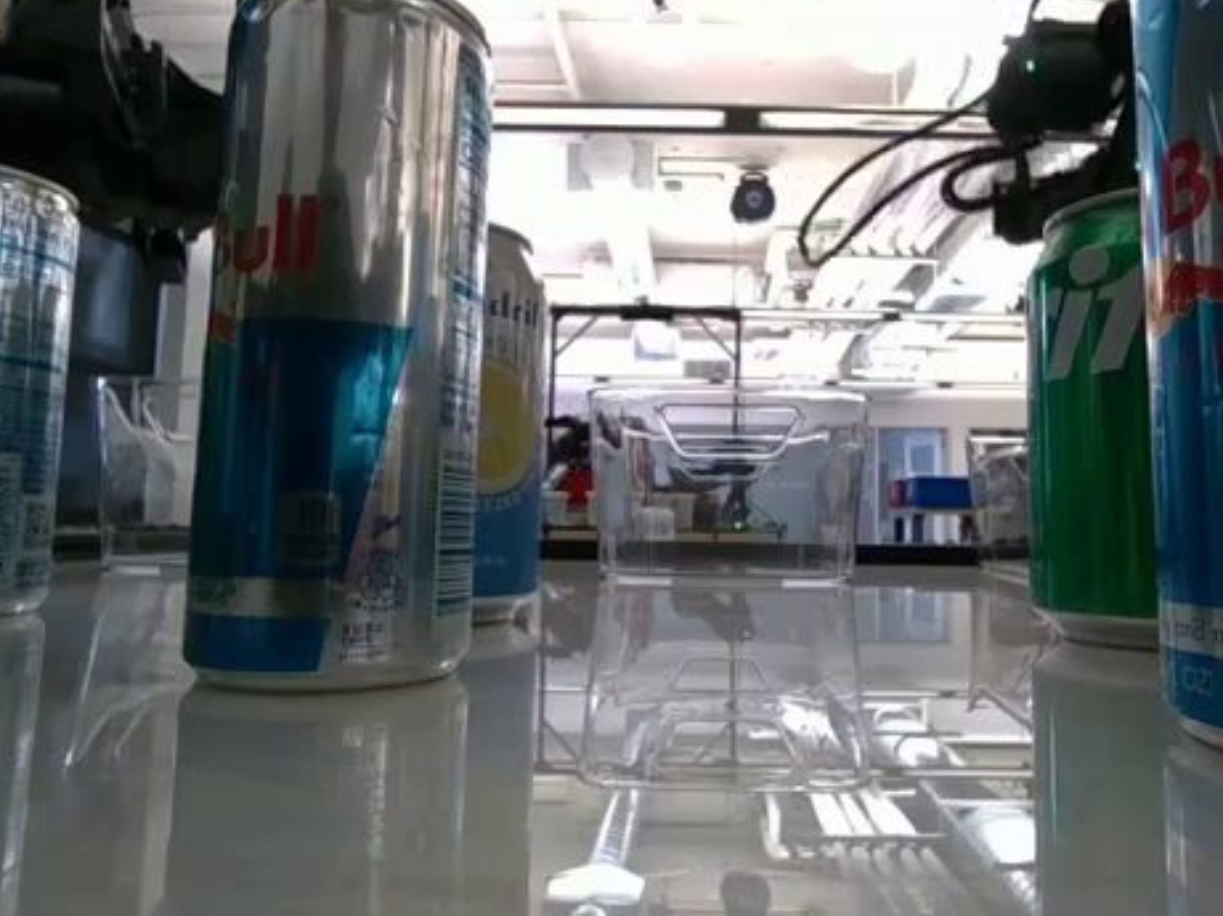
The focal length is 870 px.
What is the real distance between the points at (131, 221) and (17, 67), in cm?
8.6
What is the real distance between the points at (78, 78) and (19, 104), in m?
0.070
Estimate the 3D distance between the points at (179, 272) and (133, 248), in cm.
2.5
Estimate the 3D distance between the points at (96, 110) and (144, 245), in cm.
12.3
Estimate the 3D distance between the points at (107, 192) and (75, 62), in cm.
9.8
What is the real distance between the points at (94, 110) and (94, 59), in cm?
2.8
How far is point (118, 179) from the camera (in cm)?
42.8
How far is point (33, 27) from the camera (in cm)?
32.5
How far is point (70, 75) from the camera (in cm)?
33.3
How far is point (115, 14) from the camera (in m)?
0.427
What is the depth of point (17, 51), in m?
0.384
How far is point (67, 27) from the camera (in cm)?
32.9
